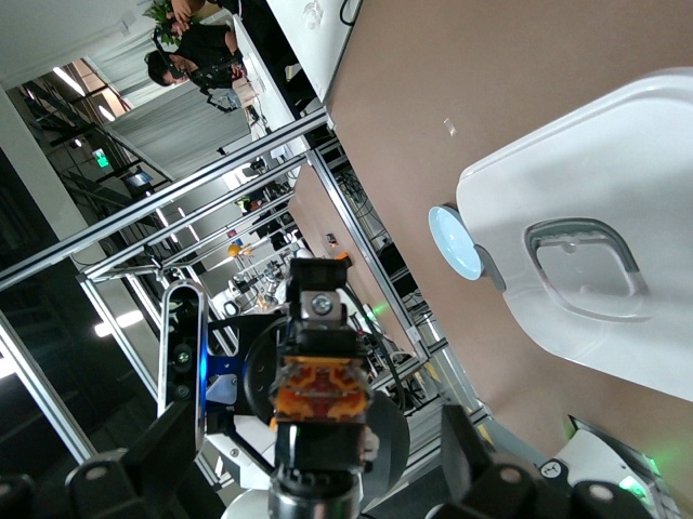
1. Estimate the true distance between pixel (383, 205) and pixel (335, 427). Answer in centimetres. Tell me briefly.
Just about 122.7 centimeters.
2. is the camera less than 20 centimeters away from pixel (567, 103)
Write 1 for yes and 0 for no.
0
3. Not the pixel distance, the real one: how far is pixel (283, 429) from pixel (650, 332)? Answer in centimetres. Answer in a sentence.
It's about 31.1 centimeters.
4. How far does the camera sit from pixel (383, 205)? Answer in centimetres. Tell me briefly.
Approximately 134.7 centimeters.
